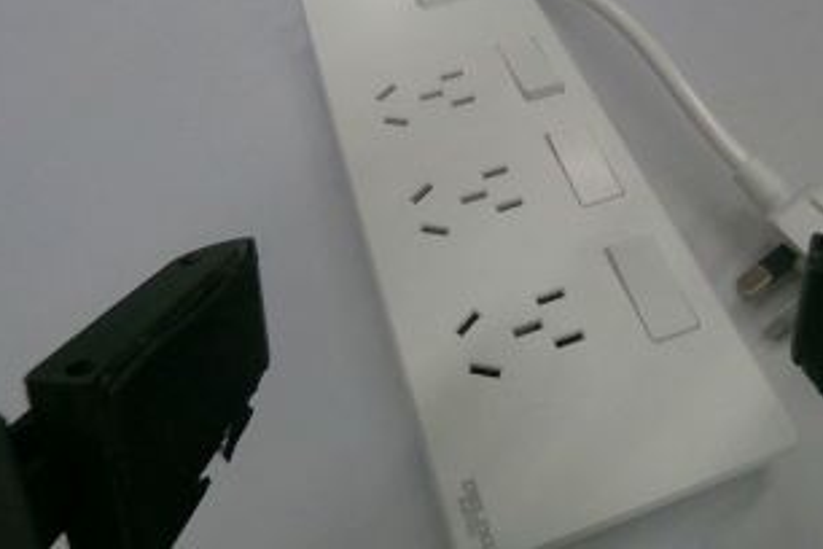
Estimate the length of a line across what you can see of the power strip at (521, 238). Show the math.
True size ≈ 8.4 cm
Edges: (379, 279), (656, 201)
Size in pixels = sqrt((656 - 379)^2 + (279 - 201)^2) = 288 px
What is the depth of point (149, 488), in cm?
6.4
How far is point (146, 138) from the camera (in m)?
0.227
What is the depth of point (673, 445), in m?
0.138
